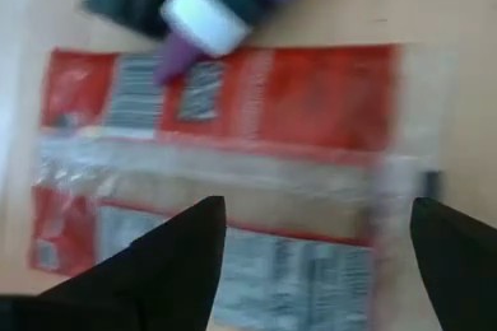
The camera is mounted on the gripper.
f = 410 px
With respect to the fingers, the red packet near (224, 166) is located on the left.
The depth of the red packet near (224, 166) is 16.6 centimetres.
